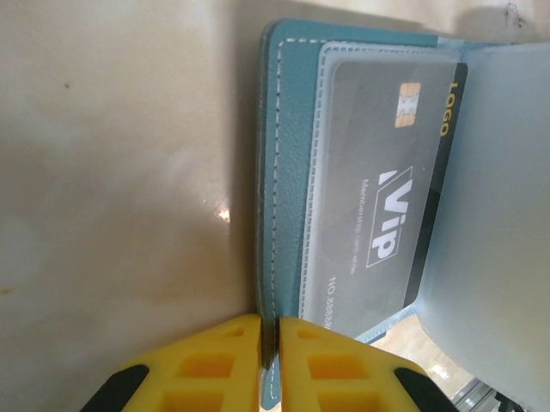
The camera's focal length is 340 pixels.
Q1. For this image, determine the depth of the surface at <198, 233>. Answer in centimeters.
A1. 7.7 cm

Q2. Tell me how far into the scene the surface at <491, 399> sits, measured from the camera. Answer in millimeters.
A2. 274 mm

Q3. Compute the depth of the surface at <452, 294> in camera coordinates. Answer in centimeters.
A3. 11.6 cm

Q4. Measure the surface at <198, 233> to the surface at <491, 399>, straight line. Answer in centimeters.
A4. 31.8 cm

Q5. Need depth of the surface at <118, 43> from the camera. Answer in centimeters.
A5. 5.7 cm

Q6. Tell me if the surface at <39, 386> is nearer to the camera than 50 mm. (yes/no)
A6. No

